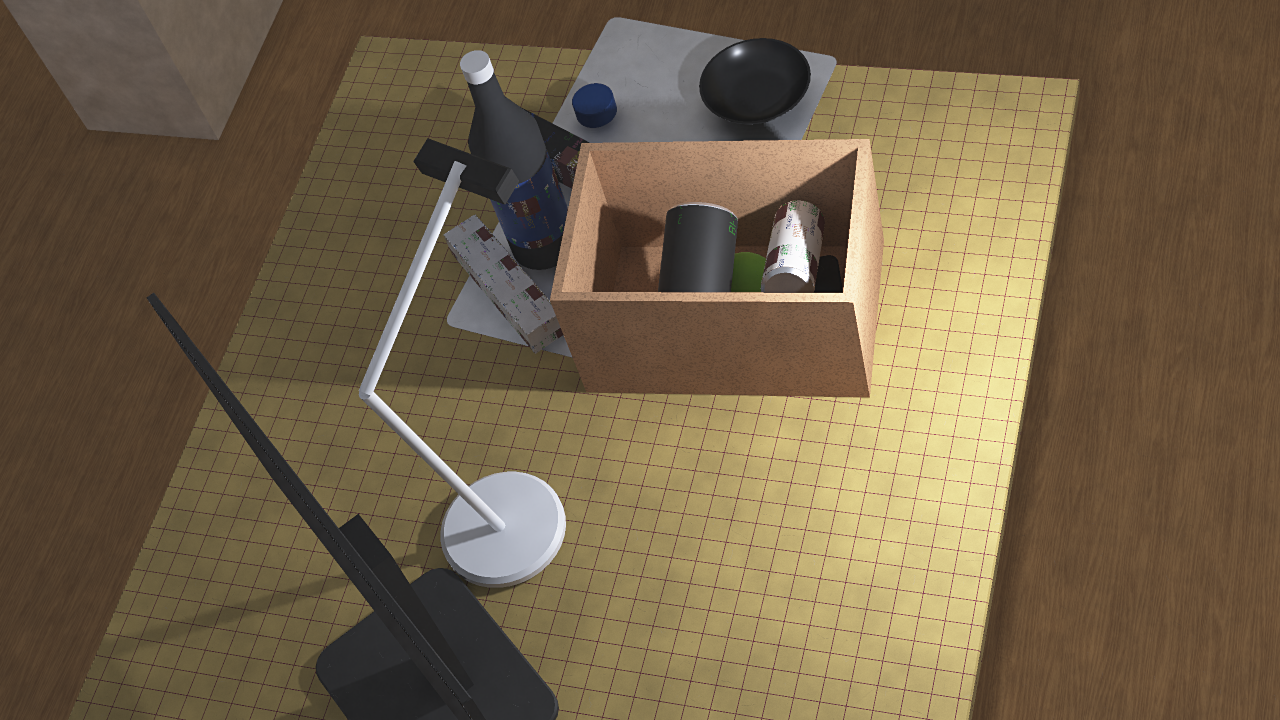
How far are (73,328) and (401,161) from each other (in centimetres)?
137.3

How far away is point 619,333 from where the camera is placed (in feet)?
6.296

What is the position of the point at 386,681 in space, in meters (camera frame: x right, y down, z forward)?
(-0.248, 0.314, 1.870)

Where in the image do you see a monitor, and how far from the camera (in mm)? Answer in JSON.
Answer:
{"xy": [368, 647], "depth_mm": 1895}

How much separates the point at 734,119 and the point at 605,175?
0.754ft

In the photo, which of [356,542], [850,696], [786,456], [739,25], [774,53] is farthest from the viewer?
[739,25]

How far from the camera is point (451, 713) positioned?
6.028 feet

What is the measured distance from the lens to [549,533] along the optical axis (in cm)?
191.8

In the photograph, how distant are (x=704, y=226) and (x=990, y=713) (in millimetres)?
1076

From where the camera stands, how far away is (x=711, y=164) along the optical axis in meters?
1.975

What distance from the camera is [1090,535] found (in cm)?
280.8

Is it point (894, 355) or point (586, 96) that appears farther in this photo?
point (586, 96)

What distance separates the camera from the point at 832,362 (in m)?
1.909

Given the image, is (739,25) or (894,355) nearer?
(894,355)

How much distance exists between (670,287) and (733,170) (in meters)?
0.152

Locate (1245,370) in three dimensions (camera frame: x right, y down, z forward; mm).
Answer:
(921, 16, 2910)

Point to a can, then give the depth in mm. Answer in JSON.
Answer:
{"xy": [794, 249], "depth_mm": 1911}

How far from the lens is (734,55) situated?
2.225 meters

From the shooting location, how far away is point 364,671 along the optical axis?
1881 mm
